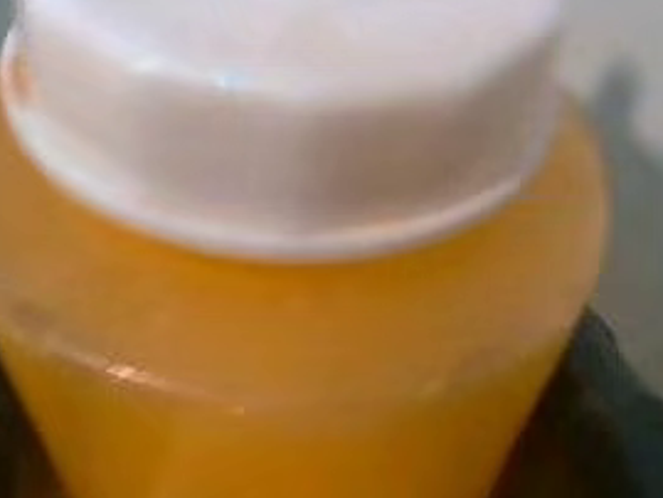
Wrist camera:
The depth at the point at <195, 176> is 58 mm.
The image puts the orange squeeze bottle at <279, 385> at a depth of 57 mm.
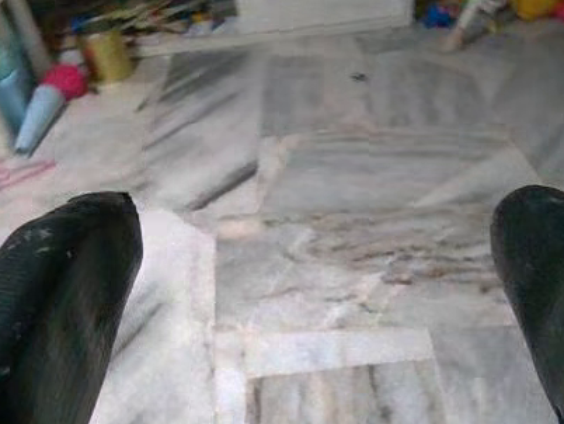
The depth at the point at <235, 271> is 1140 mm.
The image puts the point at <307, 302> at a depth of 1066 mm.
